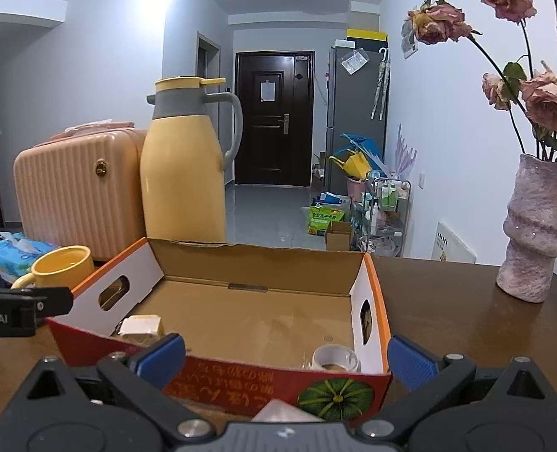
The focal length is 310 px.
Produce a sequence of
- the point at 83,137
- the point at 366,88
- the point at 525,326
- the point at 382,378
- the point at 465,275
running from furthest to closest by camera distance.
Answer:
the point at 366,88 > the point at 465,275 > the point at 83,137 > the point at 525,326 > the point at 382,378

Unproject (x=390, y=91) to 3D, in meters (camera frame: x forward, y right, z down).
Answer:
(2.551, 0.997, -1.262)

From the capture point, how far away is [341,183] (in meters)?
2.972

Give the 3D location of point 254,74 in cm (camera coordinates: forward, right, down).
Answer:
(427.9, -36.1, -227.9)

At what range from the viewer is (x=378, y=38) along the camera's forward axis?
2.562 metres

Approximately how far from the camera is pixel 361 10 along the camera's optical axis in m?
2.891

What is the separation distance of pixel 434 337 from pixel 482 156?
95.0 cm

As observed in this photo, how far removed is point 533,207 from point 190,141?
0.536m

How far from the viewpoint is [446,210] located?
4.308 ft

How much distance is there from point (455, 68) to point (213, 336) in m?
1.501

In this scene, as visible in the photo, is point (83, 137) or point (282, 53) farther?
point (282, 53)

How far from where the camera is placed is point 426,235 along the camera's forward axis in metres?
1.571

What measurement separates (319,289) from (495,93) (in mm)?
444

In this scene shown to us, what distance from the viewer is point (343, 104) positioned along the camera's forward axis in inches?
108.21

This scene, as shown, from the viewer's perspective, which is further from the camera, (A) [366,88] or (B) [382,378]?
(A) [366,88]

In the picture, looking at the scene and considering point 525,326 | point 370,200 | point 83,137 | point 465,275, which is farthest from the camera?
point 370,200

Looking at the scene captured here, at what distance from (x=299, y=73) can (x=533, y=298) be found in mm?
4438

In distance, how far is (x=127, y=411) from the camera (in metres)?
0.052

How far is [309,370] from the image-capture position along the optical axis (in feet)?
0.660

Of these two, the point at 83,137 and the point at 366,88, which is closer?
the point at 83,137

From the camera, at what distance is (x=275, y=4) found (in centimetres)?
344.8

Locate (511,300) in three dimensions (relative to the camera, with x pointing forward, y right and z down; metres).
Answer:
(0.411, 0.394, 0.113)

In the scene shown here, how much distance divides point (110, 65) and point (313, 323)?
3103 millimetres
